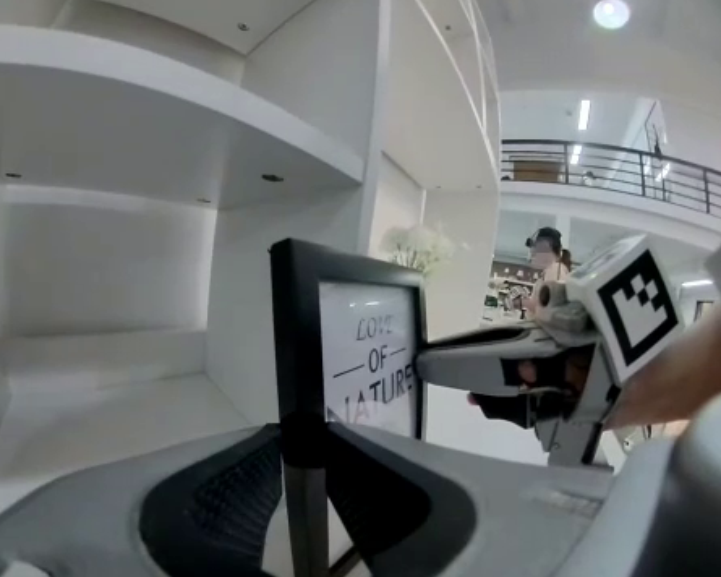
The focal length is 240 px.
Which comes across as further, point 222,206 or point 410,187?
point 410,187

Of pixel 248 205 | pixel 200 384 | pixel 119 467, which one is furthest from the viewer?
pixel 200 384

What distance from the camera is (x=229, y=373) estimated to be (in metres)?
0.254

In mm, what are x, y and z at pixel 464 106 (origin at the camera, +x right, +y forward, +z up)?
(193, 377, 316)

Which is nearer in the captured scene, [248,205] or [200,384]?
[248,205]

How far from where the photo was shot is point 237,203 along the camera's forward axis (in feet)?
0.744

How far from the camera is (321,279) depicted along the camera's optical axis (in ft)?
0.377

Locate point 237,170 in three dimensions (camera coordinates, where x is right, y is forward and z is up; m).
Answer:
(-0.077, 0.138, 0.079)

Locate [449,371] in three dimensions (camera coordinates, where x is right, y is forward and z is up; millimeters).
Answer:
(68, 177, -61)

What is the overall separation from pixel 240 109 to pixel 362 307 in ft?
0.367

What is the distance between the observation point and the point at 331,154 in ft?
0.409

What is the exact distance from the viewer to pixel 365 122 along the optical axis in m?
0.148

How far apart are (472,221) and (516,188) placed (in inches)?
161.39

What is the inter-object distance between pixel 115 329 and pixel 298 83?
0.339 meters

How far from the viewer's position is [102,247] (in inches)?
7.04

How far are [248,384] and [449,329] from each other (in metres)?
0.700

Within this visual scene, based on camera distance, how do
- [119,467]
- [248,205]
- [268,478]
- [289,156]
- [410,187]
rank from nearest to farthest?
1. [119,467]
2. [268,478]
3. [289,156]
4. [248,205]
5. [410,187]

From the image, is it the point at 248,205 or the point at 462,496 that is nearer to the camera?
the point at 462,496

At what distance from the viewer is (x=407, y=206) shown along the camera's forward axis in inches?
29.98

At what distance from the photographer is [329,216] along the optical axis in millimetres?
169

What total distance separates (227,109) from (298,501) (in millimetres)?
179

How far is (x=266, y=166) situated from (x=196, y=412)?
0.864 feet

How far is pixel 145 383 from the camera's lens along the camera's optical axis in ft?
0.724
